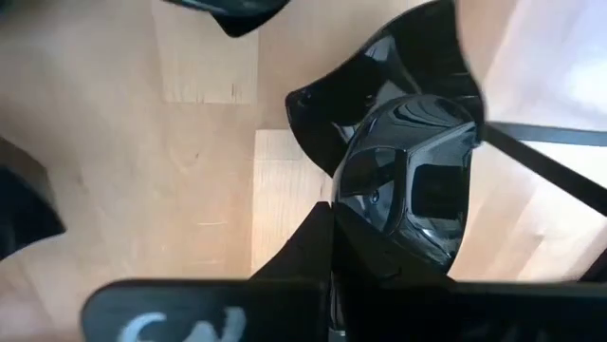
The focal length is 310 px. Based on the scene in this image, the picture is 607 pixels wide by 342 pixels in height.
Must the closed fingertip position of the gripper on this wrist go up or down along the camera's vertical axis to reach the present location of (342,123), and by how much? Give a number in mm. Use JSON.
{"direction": "up", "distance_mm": 40}

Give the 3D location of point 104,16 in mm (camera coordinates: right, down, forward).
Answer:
(-87, -67, 133)

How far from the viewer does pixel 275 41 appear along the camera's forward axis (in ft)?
0.505

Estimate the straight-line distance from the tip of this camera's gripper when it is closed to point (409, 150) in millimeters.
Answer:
42

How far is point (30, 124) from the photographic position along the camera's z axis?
0.151 meters

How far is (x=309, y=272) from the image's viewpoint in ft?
0.200

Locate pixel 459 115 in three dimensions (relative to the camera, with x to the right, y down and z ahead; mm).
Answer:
(65, -23, 127)

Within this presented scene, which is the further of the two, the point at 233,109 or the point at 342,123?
the point at 233,109

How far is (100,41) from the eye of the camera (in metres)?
0.138

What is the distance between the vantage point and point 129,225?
195 mm

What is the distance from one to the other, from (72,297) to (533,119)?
0.353 metres

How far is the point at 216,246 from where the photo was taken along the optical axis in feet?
0.721

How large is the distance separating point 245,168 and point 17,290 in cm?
17.5

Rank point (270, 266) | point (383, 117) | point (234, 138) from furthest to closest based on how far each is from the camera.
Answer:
point (234, 138), point (383, 117), point (270, 266)

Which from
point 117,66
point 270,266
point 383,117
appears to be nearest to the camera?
point 270,266

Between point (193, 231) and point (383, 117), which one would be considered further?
point (193, 231)

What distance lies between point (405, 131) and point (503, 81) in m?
0.123

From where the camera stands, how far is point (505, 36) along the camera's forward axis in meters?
0.179

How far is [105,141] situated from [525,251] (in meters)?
0.376

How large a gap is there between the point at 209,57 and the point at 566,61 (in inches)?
8.78

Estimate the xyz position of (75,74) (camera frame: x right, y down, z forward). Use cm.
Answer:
(-10.6, -4.5, 14.3)

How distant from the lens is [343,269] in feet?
0.287

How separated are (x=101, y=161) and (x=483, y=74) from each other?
22.9 cm

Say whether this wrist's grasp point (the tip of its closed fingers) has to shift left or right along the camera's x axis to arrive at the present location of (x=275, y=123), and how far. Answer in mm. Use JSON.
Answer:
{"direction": "left", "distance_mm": 27}

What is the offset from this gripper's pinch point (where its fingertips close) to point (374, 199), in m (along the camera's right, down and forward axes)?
(0.016, -0.008, 0.006)

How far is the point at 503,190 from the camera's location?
0.253 meters
